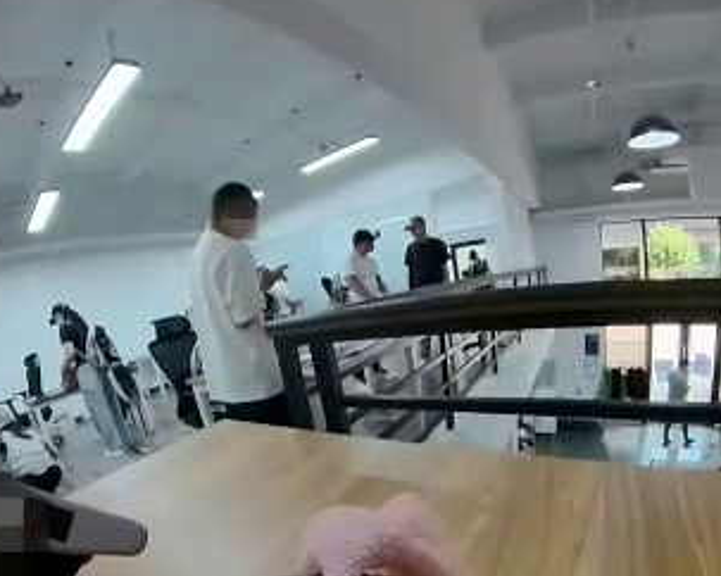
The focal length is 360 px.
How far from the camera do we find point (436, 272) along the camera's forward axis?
4056mm

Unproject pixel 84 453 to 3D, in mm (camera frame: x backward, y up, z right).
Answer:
(-3203, -1728, -3245)

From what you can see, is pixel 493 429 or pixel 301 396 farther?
pixel 493 429

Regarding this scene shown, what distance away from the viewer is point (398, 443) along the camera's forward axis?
0.671 meters

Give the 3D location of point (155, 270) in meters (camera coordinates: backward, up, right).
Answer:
(-5.708, 0.442, -3.430)

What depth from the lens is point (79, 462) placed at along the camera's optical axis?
2.956 metres

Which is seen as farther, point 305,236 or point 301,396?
point 305,236

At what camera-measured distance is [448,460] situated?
22.43 inches

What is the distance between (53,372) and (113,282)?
1681 millimetres

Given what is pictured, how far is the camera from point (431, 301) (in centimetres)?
81.0

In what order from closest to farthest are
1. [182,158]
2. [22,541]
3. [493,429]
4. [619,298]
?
[22,541] → [619,298] → [493,429] → [182,158]

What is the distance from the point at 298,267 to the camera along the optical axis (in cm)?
659.6

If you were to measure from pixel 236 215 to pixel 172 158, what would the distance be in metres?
4.758

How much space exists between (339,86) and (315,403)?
4750 millimetres

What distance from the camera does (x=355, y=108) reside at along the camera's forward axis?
212.05 inches

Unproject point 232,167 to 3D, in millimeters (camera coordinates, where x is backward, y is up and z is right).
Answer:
(-6264, 2180, -2200)

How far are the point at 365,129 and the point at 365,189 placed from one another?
0.968 m

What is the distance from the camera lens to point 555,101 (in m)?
5.020

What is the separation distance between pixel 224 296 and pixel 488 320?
988mm

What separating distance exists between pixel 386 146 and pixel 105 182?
449.6 cm

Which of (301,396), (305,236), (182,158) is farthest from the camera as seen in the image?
(305,236)

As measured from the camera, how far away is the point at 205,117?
458.1 centimetres

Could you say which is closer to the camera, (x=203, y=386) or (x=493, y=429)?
(x=203, y=386)
